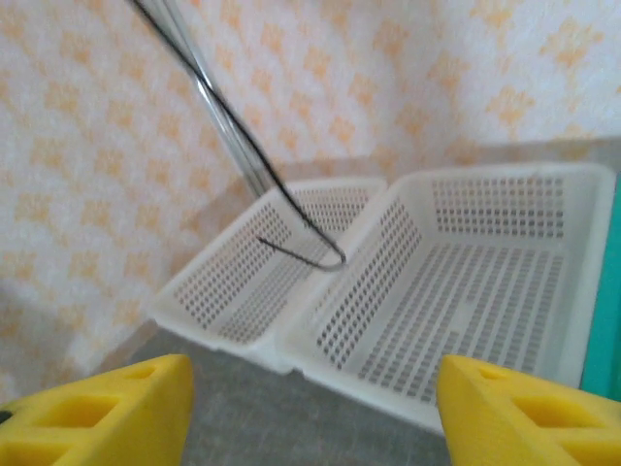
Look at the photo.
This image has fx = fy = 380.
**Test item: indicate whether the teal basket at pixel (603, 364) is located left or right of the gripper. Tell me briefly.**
Easy: right.

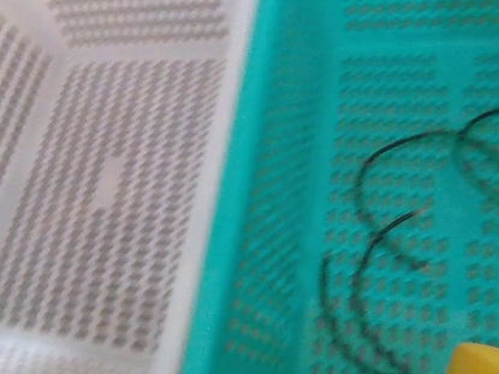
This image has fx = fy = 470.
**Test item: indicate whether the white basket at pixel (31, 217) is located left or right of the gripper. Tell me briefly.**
Easy: left.

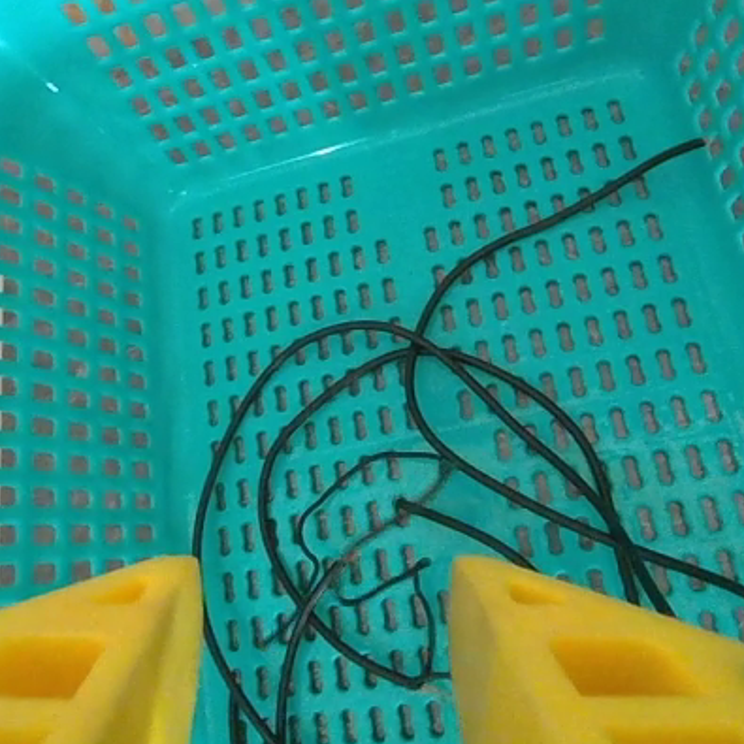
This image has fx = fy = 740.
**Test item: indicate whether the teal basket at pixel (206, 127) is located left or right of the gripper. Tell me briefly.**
Easy: left.

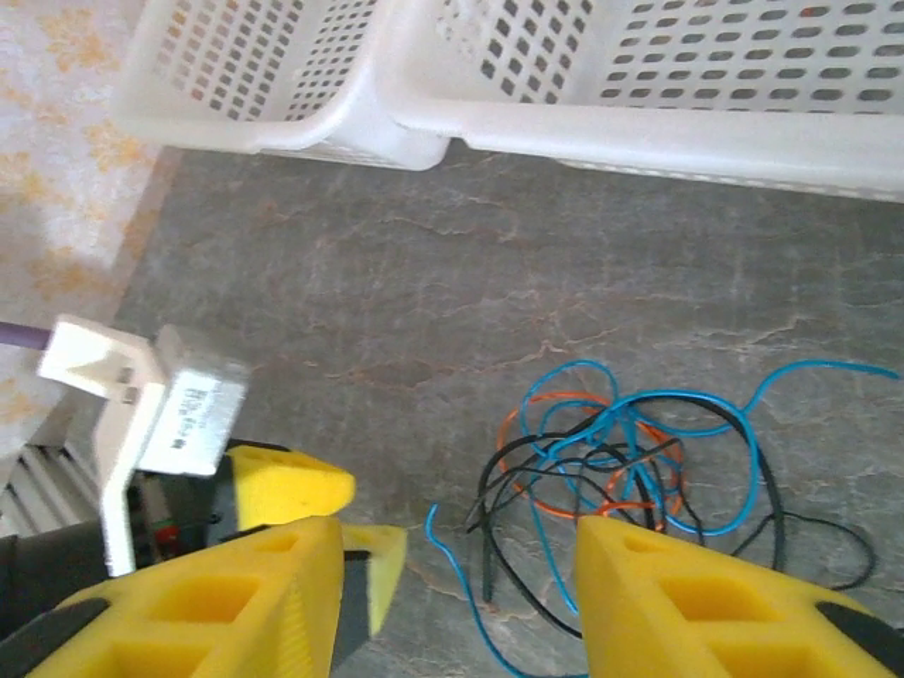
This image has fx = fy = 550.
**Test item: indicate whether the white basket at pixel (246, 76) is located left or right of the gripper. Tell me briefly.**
Easy: left.

